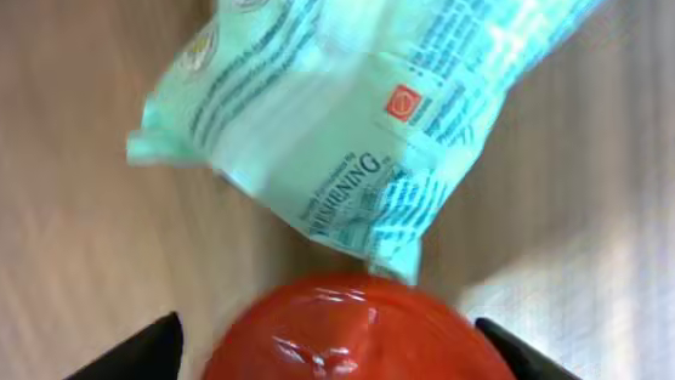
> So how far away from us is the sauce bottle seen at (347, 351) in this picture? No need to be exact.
3 inches
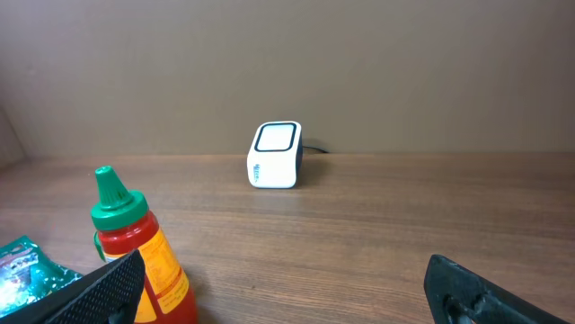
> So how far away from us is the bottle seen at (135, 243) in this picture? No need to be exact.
9 inches
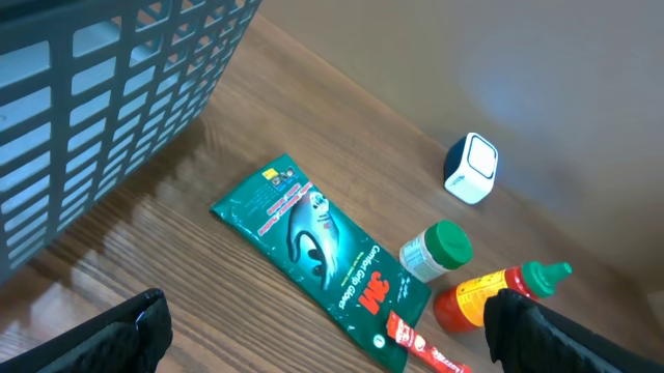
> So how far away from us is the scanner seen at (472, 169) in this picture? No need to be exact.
26 inches
